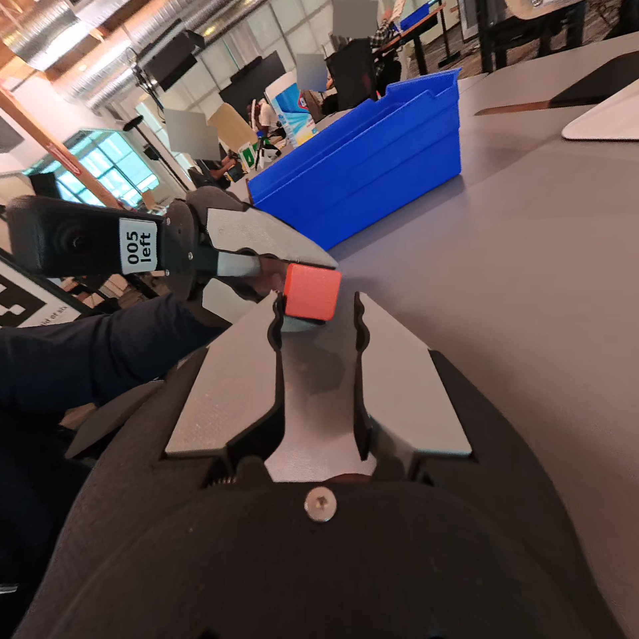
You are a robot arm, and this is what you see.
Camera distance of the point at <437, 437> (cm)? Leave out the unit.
6.5
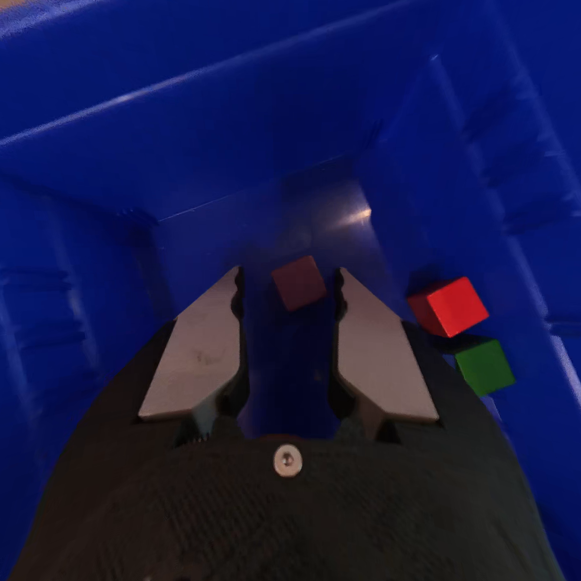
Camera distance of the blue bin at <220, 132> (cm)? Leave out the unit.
11.6
